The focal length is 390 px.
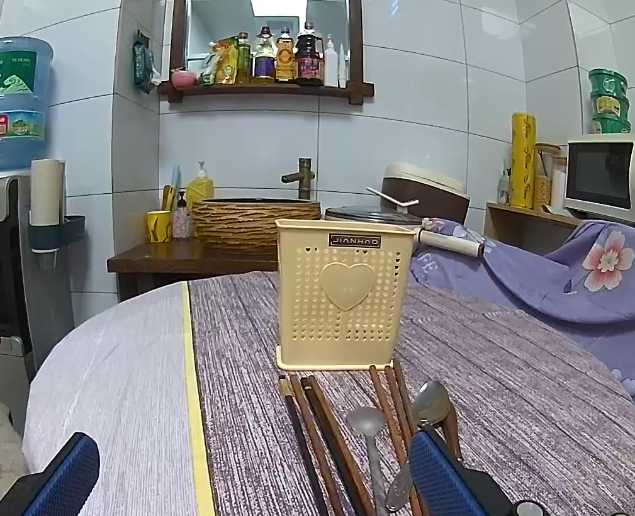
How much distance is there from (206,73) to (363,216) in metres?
0.78

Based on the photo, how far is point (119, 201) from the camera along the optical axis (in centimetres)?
103.0

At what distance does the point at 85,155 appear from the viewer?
952mm

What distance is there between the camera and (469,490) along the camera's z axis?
0.245ft

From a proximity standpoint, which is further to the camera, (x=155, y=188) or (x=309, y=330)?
(x=155, y=188)

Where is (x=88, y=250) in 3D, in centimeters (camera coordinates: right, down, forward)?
(-67.0, -4.2, 100.2)

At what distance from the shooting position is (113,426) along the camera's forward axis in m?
0.27

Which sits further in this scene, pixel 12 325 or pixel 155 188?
pixel 155 188

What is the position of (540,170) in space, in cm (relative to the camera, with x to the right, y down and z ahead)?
(84.6, -35.8, 125.9)

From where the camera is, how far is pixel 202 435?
0.902ft

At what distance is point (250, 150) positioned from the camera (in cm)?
138.1

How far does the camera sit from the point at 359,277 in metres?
0.39

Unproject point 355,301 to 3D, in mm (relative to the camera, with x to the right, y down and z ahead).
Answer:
(39, 44, 399)

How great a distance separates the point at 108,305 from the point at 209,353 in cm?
79.6

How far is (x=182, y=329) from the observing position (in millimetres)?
488

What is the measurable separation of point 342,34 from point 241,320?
1270 millimetres

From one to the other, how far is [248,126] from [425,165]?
67.7 centimetres

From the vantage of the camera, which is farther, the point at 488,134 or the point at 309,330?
the point at 488,134

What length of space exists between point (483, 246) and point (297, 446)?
2.714ft

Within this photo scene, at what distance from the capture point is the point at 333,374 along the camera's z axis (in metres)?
0.40

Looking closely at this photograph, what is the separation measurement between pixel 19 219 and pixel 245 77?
890 mm

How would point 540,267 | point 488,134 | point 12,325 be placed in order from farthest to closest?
1. point 488,134
2. point 540,267
3. point 12,325

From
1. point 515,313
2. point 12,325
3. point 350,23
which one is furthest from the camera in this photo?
point 350,23
